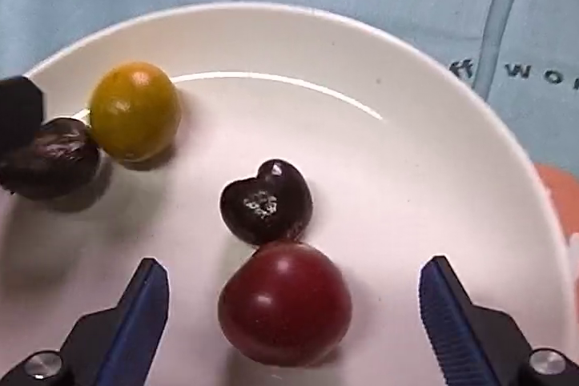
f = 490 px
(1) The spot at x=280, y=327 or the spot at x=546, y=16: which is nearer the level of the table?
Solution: The spot at x=546, y=16
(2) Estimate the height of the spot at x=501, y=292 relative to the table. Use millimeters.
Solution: 18 mm
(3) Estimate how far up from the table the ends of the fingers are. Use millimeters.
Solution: 52 mm
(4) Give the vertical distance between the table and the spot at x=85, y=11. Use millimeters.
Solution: 0 mm
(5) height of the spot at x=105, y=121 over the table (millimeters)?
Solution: 38 mm
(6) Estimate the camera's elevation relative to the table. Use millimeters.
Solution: 180 mm
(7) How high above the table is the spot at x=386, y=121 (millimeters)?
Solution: 17 mm
